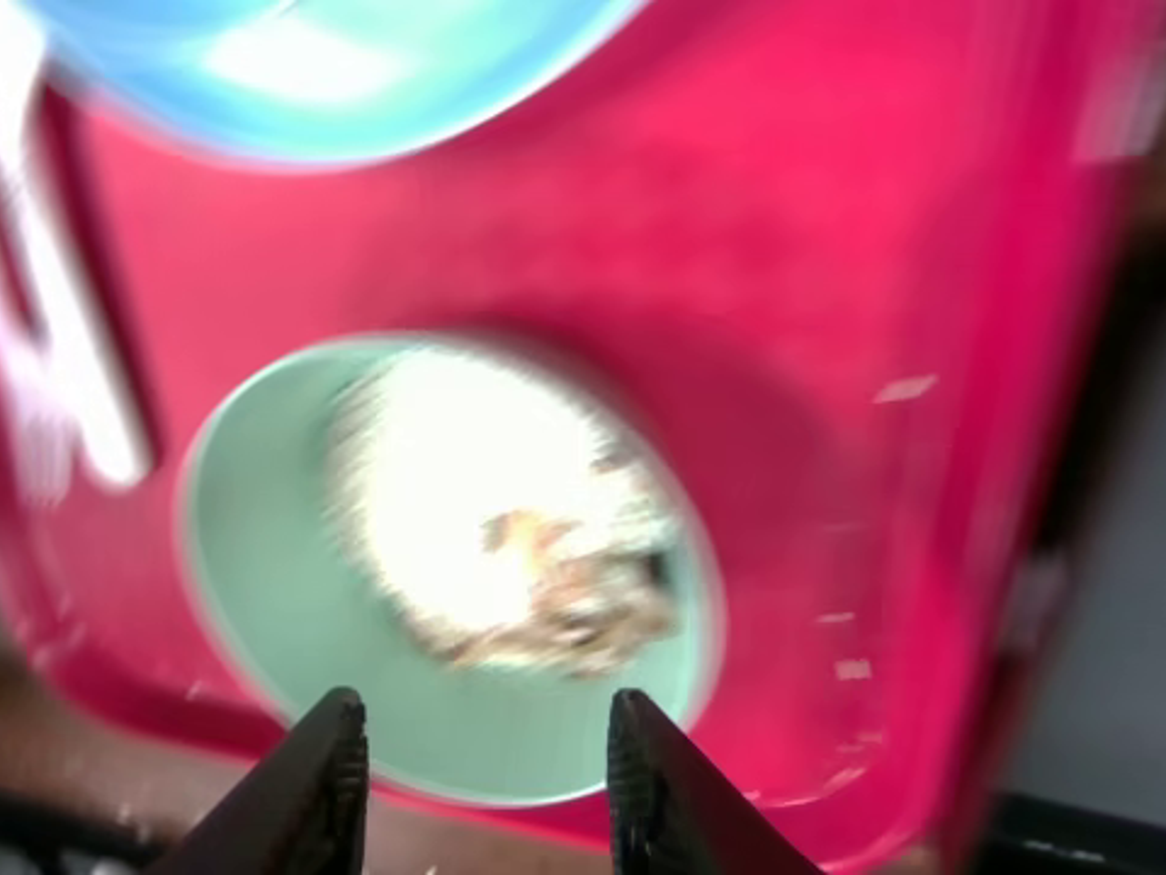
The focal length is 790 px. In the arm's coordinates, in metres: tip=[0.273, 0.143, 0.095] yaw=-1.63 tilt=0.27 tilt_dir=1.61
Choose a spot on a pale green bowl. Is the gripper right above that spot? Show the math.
Pale green bowl: pixel (484, 732)
Spot straight below the gripper: (605, 397)
Error right in the image ≈ -0.026 m
Error up in the image ≈ -0.103 m
Image right, in the arm's axes = (cos(yaw), sin(yaw)) = (cos(-1.63), sin(-1.63)) = (-0.059, -0.998)
Image up, in the arm's axes = (-sin(yaw), cos(yaw)) = (0.998, -0.059)
Move = error right × image right + error up × image up = -0.026 × (-0.059, -0.998) + (-0.103) × (0.998, -0.059) = (-0.101, 0.032) m
Target = tip + move = (0.273, 0.143) + (-0.101, 0.032) = (0.172, 0.175) m
Distance to move = √((-0.101)² + 0.032²) = 0.106 m
Lined up (within 0.02 m)? 0.106 ≥ 0.02, so no
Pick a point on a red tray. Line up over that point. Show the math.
Red tray: pixel (780, 210)
Spot straight below the gripper: (605, 397)
Error right in the image ≈ 0.031 m
Error up in the image ≈ 0.045 m
Image right, in the arm's axes = (cos(yaw), sin(yaw)) = (cos(-1.63), sin(-1.63)) = (-0.059, -0.998)
Image up, in the arm's axes = (-sin(yaw), cos(yaw)) = (0.998, -0.059)
Move = error right × image right + error up × image up = 0.031 × (-0.059, -0.998) + 0.045 × (0.998, -0.059) = (0.043, -0.034) m
Target = tip + move = (0.273, 0.143) + (0.043, -0.034) = (0.316, 0.109) m
Distance to move = √(0.043² + (-0.034)²) = 0.055 m
Already lined up (within 0.02 m)? 0.055 ≥ 0.02, so no
